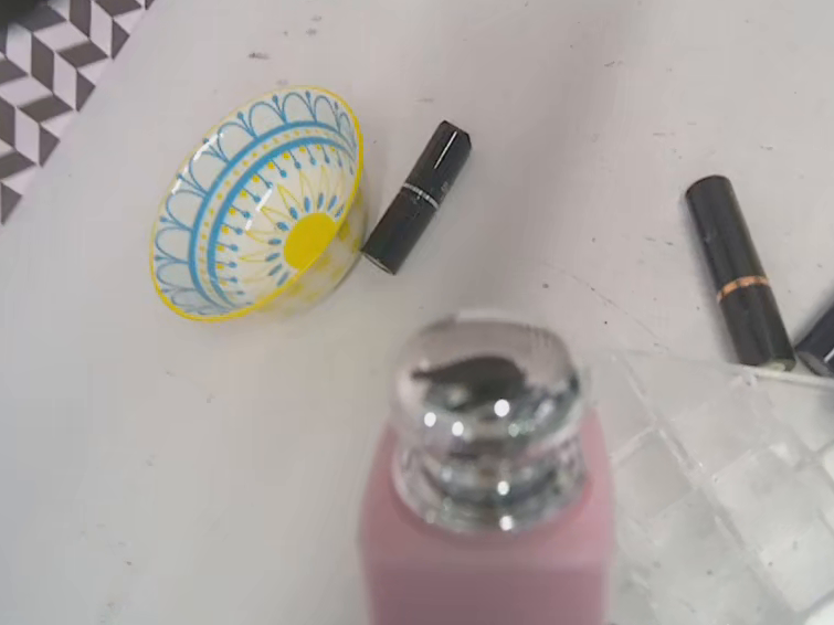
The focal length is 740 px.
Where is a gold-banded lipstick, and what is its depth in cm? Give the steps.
Position in the image: (739, 265)
Edge pixels: (698, 180), (767, 366)
Size in pixels = sqrt((767 - 698)**2 + (366 - 180)**2) = 198 px
True size ~ 7.3 cm
Depth = focal length * true size / size in pixels = 740 * 7.3 / 198 = 27.3 cm
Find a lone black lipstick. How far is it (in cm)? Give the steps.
Position in the image: (419, 200)
Edge pixels: (377, 264), (462, 129)
Size in pixels = sqrt((462 - 377)**2 + (264 - 129)**2) = 160 px
True size ~ 7.4 cm
Depth = focal length * true size / size in pixels = 740 * 7.4 / 160 = 34.2 cm
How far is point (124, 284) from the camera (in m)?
0.441
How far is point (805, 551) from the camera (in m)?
0.242
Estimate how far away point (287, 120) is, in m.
0.387
